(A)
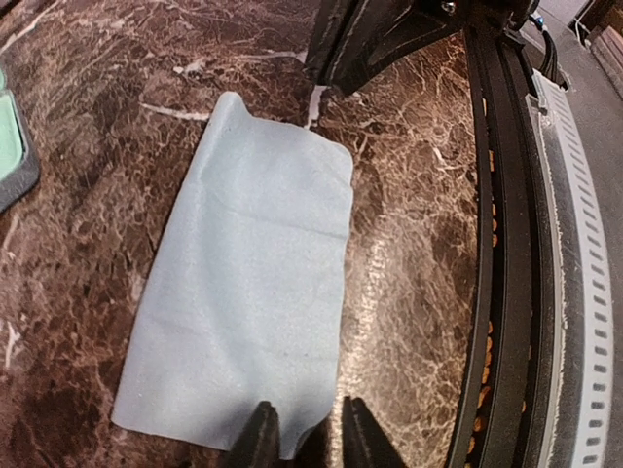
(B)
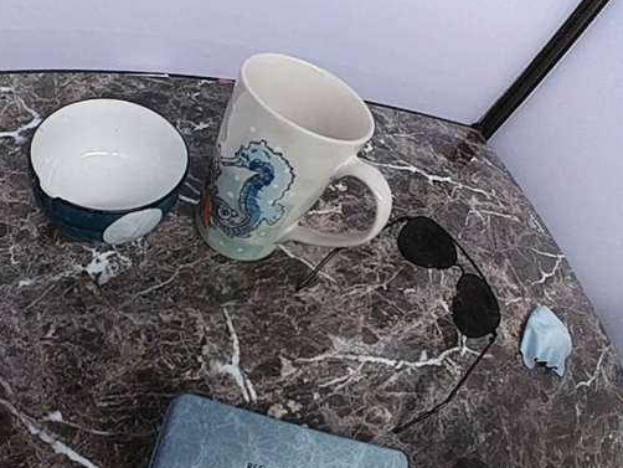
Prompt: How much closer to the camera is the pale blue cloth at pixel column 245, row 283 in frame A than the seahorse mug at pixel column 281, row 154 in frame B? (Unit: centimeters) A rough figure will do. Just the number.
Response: 12

